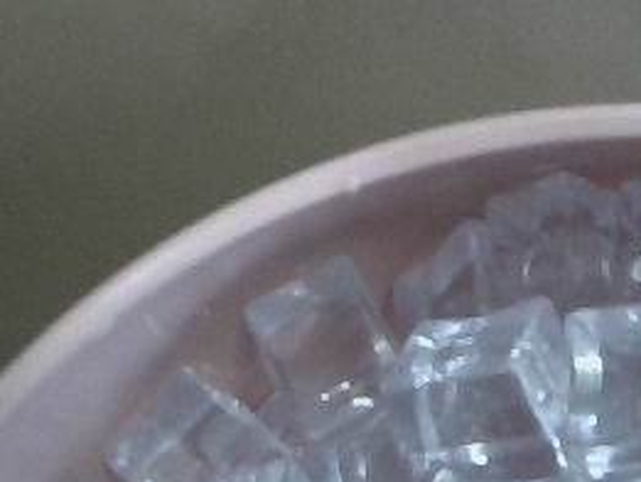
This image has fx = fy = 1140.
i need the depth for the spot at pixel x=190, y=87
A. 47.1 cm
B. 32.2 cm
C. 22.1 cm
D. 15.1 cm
C.

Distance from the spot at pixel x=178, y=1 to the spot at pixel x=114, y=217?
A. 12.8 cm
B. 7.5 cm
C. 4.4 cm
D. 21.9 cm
C.

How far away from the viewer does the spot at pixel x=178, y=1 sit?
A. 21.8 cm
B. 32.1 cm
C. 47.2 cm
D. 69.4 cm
A.

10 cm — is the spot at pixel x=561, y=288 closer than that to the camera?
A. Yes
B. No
B.

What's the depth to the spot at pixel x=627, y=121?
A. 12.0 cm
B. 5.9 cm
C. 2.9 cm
A.

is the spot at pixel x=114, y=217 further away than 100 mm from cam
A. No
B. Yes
B.

